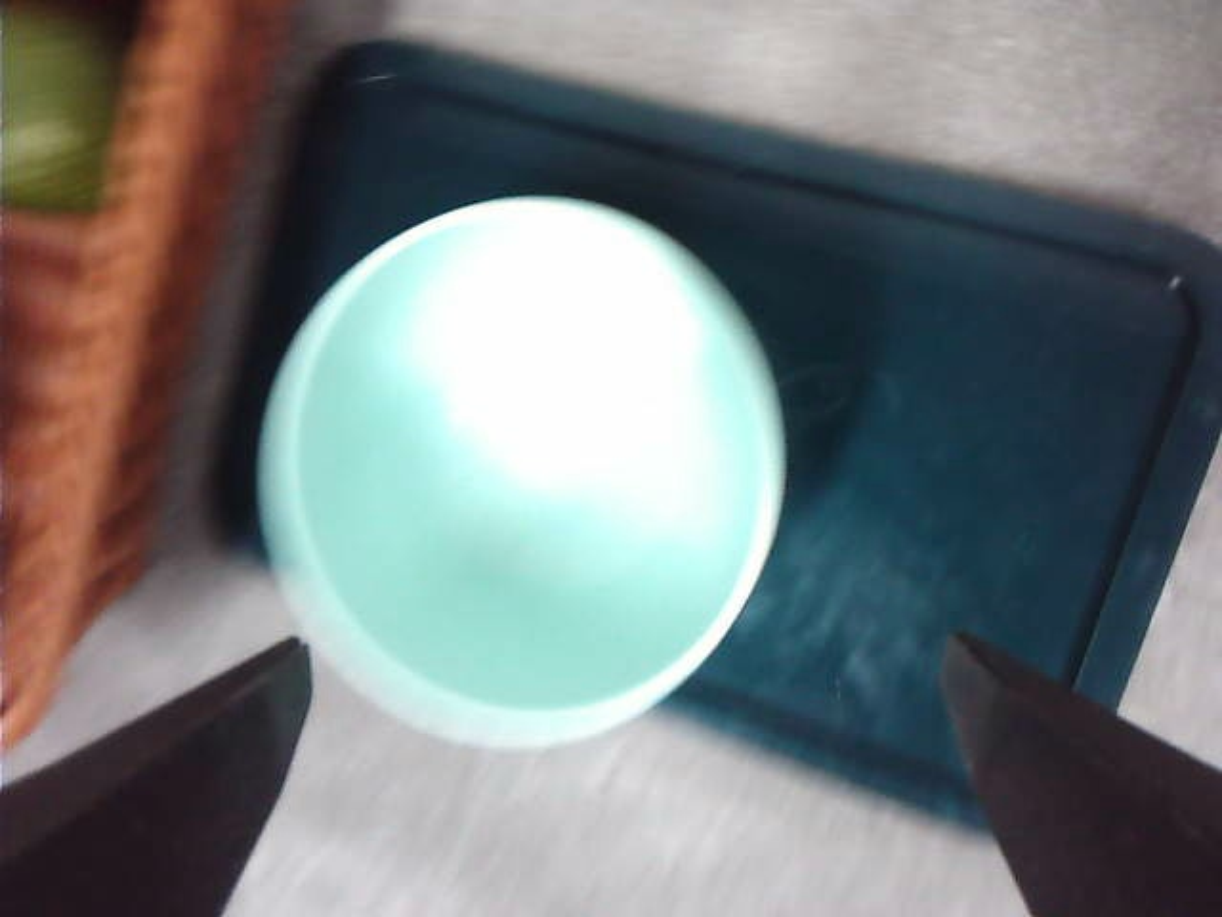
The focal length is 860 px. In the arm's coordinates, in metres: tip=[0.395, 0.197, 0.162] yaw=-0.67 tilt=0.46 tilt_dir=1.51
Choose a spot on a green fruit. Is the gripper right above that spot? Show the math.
Green fruit: pixel (62, 52)
Going straight down, the gripper lands at: (718, 586)
Offset right in the picture: about -0.169 m
Offset up in the picture: about 0.130 m
Picture right, in the arm's axes = (cos(yaw), sin(yaw)) = (cos(-0.67), sin(-0.67)) = (0.784, -0.621)
Picture up, in the arm's axes = (-sin(yaw), cos(yaw)) = (0.621, 0.784)
Move = offset right * picture right + offset up * picture up = -0.169 * (0.784, -0.621) + 0.130 * (0.621, 0.784) = (-0.052, 0.207) m
Target = tip + move = (0.395, 0.197) + (-0.052, 0.207) = (0.343, 0.404) m
Distance to move = sqrt((-0.052)^2 + 0.207^2) = 0.213 m
Lined up (within 0.02 m)? 0.213 >= 0.02, so no
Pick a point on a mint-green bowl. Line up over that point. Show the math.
Mint-green bowl: pixel (524, 449)
Going straight down, the gripper lands at: (718, 586)
Offset right in the picture: about -0.062 m
Offset up in the picture: about 0.030 m
Picture right, in the arm's axes = (cos(yaw), sin(yaw)) = (cos(-0.67), sin(-0.67)) = (0.784, -0.621)
Picture up, in the arm's axes = (-sin(yaw), cos(yaw)) = (0.621, 0.784)
Move = offset right * picture right + offset up * picture up = -0.062 * (0.784, -0.621) + 0.030 * (0.621, 0.784) = (-0.030, 0.062) m
Target = tip + move = (0.395, 0.197) + (-0.030, 0.062) = (0.365, 0.259) m
Distance to move = sqrt((-0.030)^2 + 0.062^2) = 0.069 m
Lined up before moving (within 0.02 m)? 0.069 >= 0.02, so no
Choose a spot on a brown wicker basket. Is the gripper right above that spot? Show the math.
Brown wicker basket: pixel (96, 323)
Going straight down, the gripper lands at: (718, 586)
Offset right in the picture: about -0.153 m
Offset up in the picture: about 0.059 m
Picture right, in the arm's axes = (cos(yaw), sin(yaw)) = (cos(-0.67), sin(-0.67)) = (0.784, -0.621)
Picture up, in the arm's axes = (-sin(yaw), cos(yaw)) = (0.621, 0.784)
Move = offset right * picture right + offset up * picture up = -0.153 * (0.784, -0.621) + 0.059 * (0.621, 0.784) = (-0.083, 0.141) m
Target = tip + move = (0.395, 0.197) + (-0.083, 0.141) = (0.312, 0.338) m
Distance to move = sqrt((-0.083)^2 + 0.141^2) = 0.164 m
Lined up (within 0.02 m)? 0.164 >= 0.02, so no
